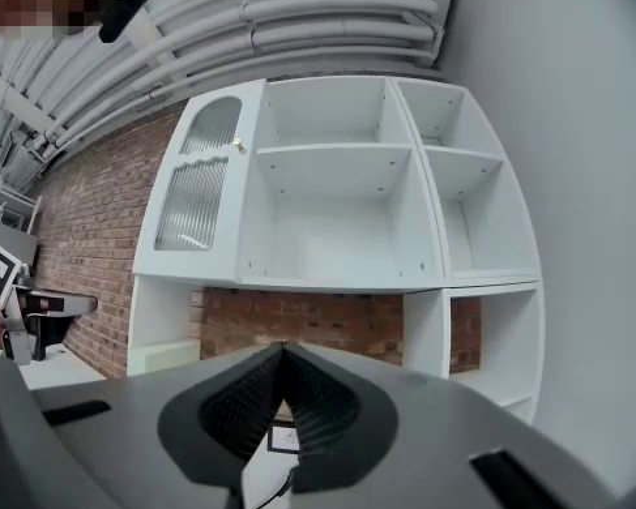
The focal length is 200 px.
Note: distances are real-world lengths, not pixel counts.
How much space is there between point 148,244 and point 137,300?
152 mm

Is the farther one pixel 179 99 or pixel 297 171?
pixel 179 99

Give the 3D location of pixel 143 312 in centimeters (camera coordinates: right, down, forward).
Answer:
(-45.1, 16.0, 38.6)

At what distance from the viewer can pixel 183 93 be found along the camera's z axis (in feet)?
3.398

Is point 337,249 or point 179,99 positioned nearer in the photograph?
point 337,249

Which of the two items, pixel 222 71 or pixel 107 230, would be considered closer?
pixel 107 230

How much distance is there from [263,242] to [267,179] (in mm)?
196

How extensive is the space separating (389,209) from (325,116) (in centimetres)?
43.3

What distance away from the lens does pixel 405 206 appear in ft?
1.714

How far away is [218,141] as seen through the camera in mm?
455

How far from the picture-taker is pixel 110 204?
2.765ft

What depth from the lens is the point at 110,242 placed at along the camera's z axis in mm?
773

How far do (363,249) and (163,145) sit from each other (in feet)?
4.420

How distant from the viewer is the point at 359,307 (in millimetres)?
669

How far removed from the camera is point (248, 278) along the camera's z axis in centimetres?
37.7

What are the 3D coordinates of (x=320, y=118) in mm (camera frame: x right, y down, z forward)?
(26, -533, 688)

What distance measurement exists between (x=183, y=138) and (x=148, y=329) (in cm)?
58.3

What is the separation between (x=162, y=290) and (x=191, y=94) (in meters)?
1.558

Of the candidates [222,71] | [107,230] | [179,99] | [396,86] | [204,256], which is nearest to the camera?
[204,256]

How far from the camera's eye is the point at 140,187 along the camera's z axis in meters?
0.854

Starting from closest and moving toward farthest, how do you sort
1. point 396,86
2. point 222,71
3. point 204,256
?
point 204,256 → point 396,86 → point 222,71

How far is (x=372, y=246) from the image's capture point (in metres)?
0.647

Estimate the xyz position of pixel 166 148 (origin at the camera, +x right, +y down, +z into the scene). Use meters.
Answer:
(-0.928, -0.680, 0.921)
